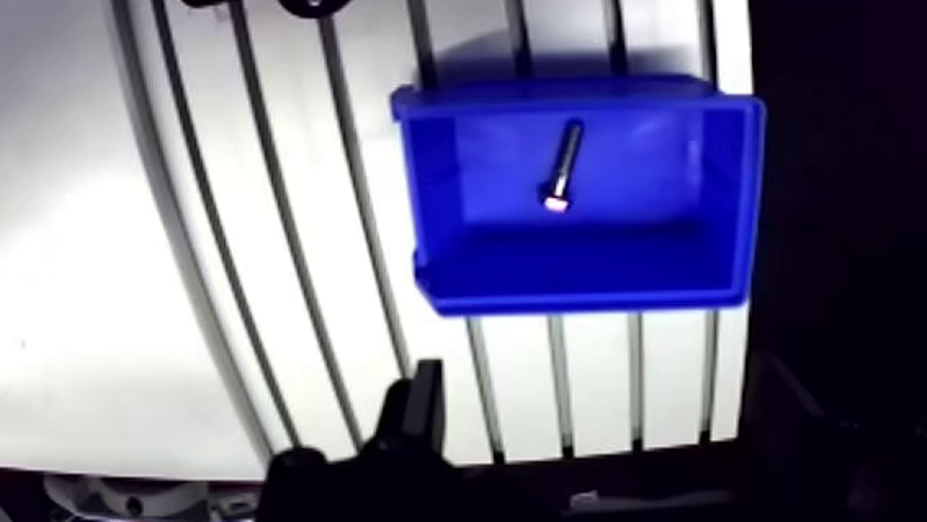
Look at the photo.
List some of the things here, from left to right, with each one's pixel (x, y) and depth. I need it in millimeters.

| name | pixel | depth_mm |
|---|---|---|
| metal bolt | [556, 197] | 329 |
| blue plastic bin | [667, 172] | 334 |

